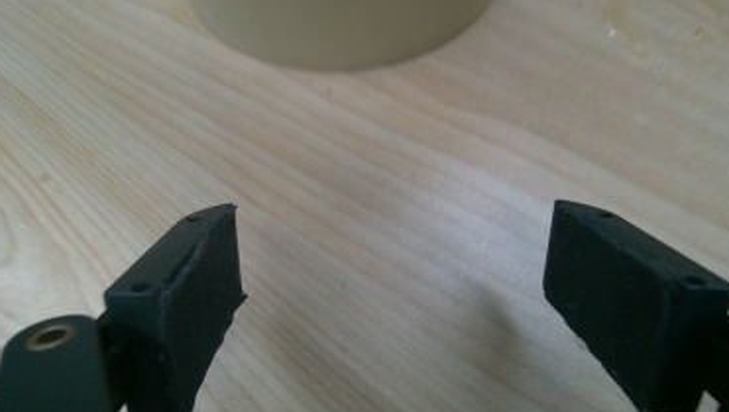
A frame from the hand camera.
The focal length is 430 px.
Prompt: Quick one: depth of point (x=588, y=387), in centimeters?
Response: 10.8 centimeters.

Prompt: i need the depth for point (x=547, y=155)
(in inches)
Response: 5.4 inches.

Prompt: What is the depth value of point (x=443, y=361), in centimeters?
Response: 11.0 centimeters.

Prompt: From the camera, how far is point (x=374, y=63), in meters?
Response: 0.150 meters.

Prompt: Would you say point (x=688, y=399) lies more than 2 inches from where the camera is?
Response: Yep.

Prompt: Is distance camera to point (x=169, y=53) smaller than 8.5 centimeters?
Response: Nope.

